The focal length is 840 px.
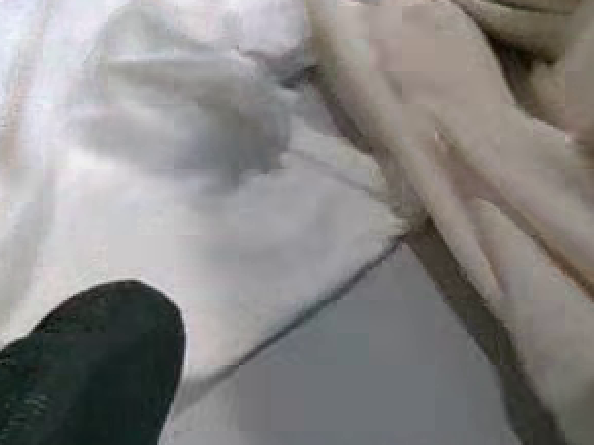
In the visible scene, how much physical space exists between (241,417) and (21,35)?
12.8 centimetres

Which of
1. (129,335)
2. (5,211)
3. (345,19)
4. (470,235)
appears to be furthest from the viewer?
(345,19)

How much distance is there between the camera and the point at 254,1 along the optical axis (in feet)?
1.124

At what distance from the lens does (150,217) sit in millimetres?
258

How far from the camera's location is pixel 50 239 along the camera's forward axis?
0.744 feet

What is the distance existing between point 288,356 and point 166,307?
0.143 meters

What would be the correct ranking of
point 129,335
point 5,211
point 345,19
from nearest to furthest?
point 129,335 → point 5,211 → point 345,19

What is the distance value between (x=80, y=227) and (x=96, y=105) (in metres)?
0.042

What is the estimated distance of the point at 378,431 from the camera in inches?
8.93

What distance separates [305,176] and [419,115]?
57 millimetres

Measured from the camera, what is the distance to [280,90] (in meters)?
0.329

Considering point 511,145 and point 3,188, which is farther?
point 511,145

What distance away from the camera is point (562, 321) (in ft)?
0.811

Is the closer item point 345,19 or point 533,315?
point 533,315

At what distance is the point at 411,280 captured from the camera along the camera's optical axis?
0.281 m

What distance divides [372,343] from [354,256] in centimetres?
4.0

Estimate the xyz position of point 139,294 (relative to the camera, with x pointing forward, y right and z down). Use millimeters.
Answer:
(97, -18, 9)

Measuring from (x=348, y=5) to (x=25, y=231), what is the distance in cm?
22.4

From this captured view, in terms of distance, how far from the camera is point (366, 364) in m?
0.245

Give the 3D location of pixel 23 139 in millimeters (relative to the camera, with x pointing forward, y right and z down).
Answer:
(236, -74, -22)

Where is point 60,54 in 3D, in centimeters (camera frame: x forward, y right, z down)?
(25.5, -7.0, -4.9)

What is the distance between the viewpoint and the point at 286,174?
307mm

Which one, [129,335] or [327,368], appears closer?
[129,335]
